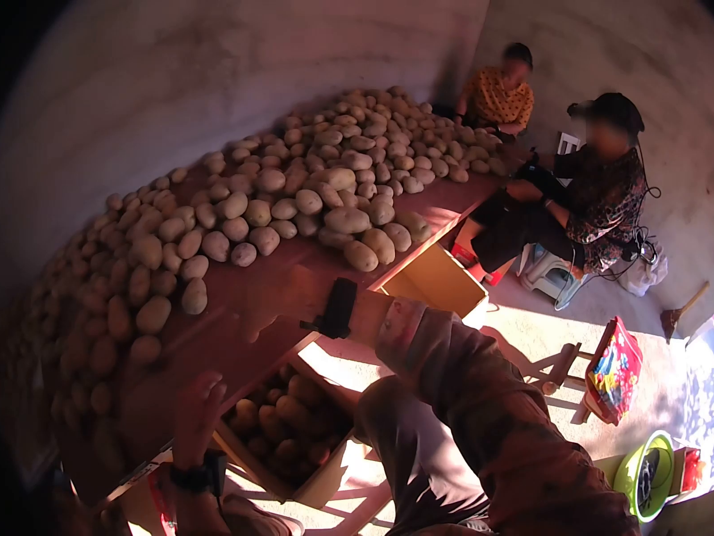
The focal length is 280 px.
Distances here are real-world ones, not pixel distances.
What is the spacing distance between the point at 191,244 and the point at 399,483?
56.5cm

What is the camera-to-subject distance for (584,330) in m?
0.99

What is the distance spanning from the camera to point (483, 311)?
77.4cm

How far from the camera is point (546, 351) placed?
921mm

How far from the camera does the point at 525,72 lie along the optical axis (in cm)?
103.5

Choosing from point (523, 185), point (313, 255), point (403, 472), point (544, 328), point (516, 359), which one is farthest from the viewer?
point (544, 328)

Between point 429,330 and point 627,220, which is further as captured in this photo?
point 627,220

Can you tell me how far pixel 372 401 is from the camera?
0.36 m

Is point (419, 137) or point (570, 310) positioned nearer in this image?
point (419, 137)

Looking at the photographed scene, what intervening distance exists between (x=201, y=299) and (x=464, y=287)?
729 millimetres

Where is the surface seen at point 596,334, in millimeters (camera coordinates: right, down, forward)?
(1212, 337, 970)

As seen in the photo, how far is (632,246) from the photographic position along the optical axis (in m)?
0.62

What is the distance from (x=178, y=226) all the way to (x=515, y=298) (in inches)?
49.15

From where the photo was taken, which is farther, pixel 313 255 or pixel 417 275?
pixel 417 275

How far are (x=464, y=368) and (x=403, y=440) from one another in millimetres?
182

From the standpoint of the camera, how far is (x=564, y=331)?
97.9 centimetres

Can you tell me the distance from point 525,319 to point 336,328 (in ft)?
3.52

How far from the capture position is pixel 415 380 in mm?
258

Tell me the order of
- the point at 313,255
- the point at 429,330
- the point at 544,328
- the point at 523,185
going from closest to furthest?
the point at 429,330 → the point at 313,255 → the point at 523,185 → the point at 544,328

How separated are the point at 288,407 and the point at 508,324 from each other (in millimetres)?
902

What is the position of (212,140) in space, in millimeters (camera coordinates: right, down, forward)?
(-493, -423, 755)

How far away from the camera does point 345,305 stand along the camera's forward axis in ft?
0.82

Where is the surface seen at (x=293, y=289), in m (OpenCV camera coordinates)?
(-0.061, 0.020, 0.259)
